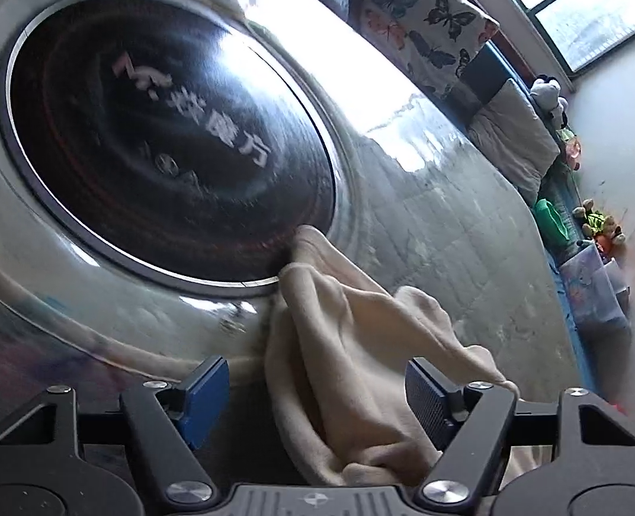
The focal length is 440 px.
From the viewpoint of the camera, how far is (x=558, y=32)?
2460 mm

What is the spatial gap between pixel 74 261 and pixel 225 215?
3.49 inches

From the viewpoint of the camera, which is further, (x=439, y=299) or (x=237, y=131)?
(x=439, y=299)

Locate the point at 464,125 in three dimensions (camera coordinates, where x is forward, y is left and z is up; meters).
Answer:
(2.070, -0.739, 0.668)

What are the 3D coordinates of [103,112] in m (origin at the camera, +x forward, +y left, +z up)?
(0.197, 0.108, 0.074)

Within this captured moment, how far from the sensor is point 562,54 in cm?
258.1

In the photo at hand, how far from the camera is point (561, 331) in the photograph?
1.840 ft

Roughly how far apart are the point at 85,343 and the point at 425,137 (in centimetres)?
44.5

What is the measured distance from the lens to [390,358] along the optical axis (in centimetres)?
20.5

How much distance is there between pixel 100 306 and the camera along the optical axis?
0.15m

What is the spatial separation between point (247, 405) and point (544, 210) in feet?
7.37

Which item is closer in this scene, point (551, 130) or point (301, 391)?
point (301, 391)

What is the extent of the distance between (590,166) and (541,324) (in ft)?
8.12

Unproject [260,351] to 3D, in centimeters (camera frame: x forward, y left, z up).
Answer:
(19.5, 2.6, -4.2)

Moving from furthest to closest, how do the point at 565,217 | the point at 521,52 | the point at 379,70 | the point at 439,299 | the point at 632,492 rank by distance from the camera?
the point at 521,52
the point at 565,217
the point at 379,70
the point at 439,299
the point at 632,492

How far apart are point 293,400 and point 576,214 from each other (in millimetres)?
2515

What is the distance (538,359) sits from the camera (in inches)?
17.49

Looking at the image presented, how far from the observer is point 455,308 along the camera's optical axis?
0.35 metres

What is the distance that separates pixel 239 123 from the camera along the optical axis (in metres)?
0.27

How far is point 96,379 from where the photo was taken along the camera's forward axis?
0.446 feet

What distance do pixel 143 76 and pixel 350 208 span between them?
0.16 m

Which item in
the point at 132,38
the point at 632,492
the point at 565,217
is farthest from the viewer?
the point at 565,217

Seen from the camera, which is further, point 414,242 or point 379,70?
point 379,70
